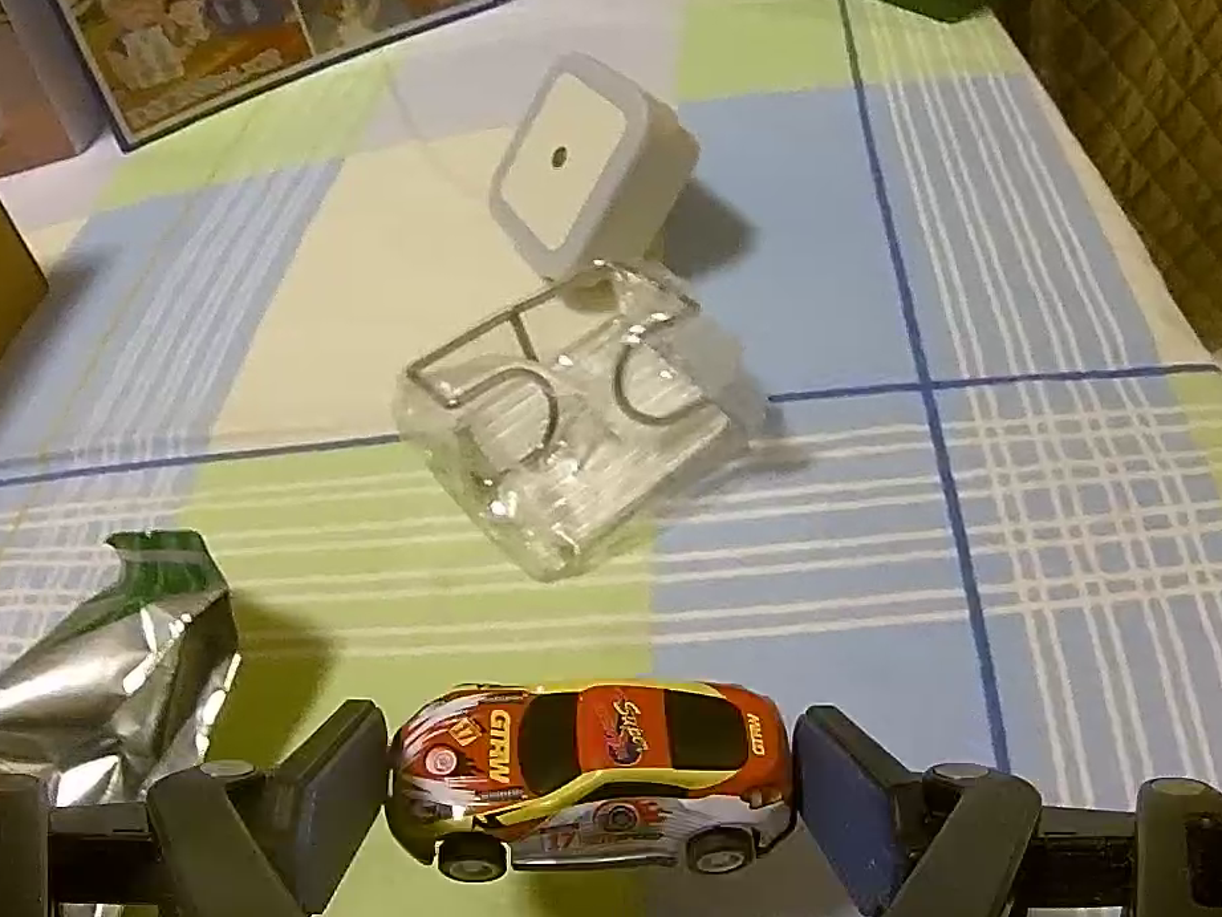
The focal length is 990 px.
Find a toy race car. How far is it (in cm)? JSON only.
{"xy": [585, 771], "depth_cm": 12.4}
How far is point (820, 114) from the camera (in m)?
0.361
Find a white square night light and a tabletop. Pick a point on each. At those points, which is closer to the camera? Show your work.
White square night light: pixel (593, 171), depth ≈ 28.7 cm
Tabletop: pixel (1059, 524), depth ≈ 22.5 cm
Comparison: 22.5 < 28.7
Answer: tabletop
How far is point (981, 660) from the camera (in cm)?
20.7
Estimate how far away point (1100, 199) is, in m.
0.300
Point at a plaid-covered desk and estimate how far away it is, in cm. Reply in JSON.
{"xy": [1059, 312], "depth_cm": 27.1}
